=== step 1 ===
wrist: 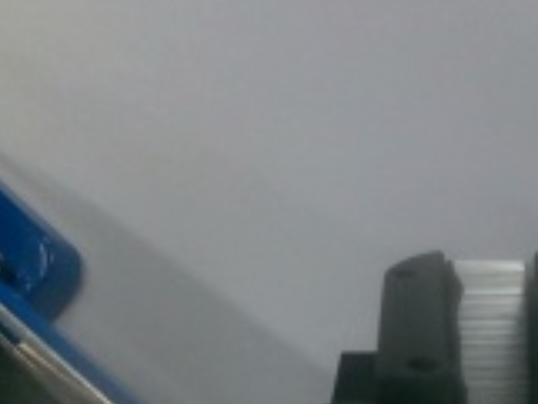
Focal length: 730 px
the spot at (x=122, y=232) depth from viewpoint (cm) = 18.1
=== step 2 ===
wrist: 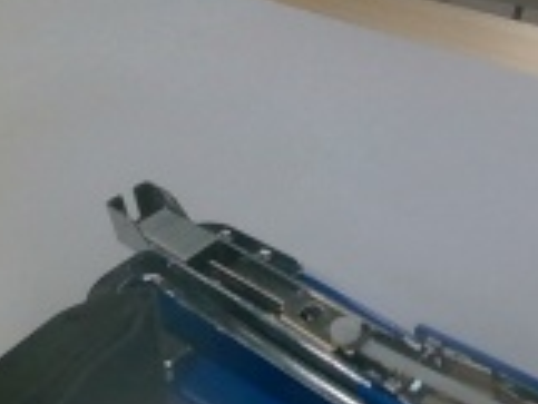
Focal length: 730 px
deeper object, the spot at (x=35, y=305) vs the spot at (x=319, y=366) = spot at (x=35, y=305)
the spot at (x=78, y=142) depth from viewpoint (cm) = 33.8
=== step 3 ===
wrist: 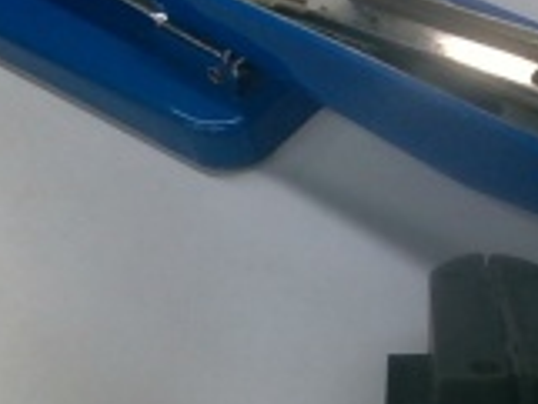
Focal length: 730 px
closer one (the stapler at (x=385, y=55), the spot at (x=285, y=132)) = stapler at (x=385, y=55)
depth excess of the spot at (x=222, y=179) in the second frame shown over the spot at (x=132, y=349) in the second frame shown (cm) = 21.2
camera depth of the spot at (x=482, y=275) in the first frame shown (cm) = 10.1
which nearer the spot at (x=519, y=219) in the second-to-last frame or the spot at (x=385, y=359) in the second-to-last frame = spot at (x=385, y=359) in the second-to-last frame
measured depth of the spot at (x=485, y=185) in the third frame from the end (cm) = 15.7
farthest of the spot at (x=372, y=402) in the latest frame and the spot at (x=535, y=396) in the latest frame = spot at (x=372, y=402) in the latest frame
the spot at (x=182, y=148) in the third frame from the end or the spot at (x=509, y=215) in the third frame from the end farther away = spot at (x=182, y=148) in the third frame from the end
